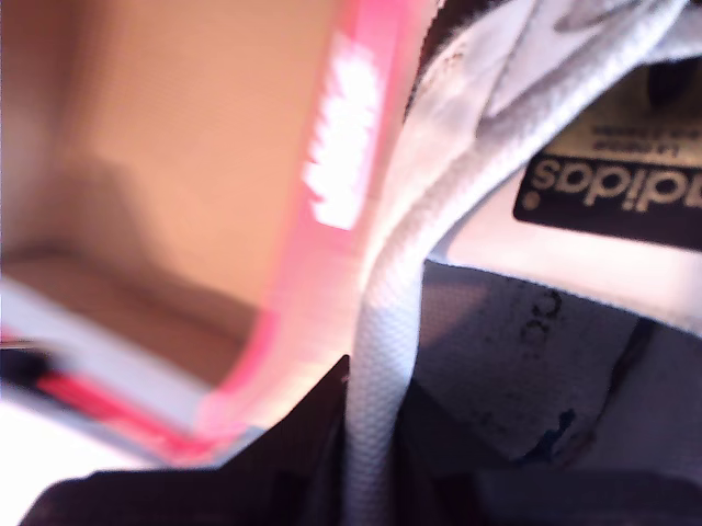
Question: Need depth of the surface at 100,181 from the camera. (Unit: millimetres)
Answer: Around 343 mm.

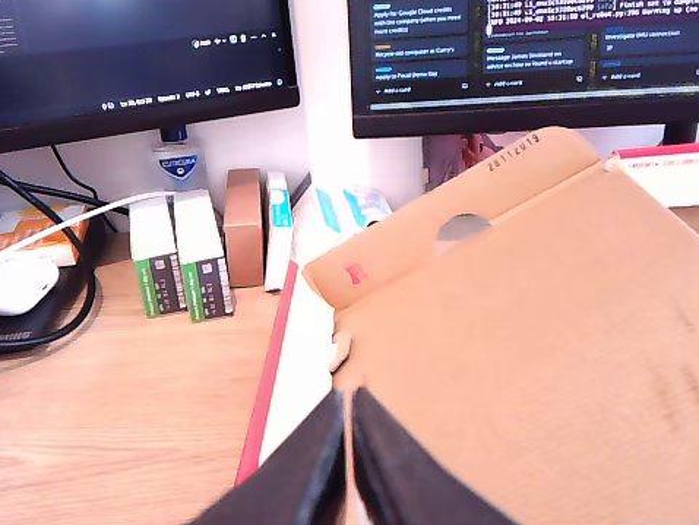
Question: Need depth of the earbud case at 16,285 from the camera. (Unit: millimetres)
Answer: Around 472 mm.

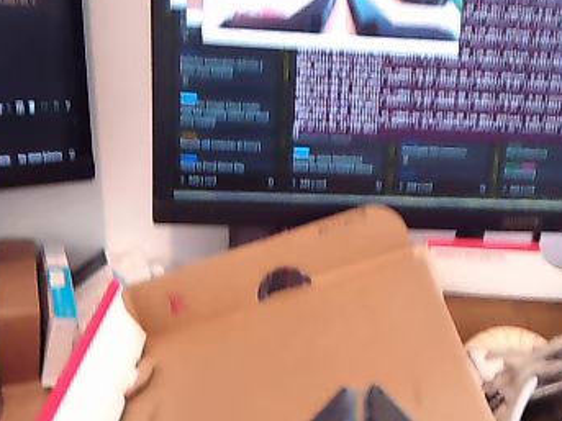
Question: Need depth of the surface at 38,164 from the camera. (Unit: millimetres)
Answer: Around 572 mm.

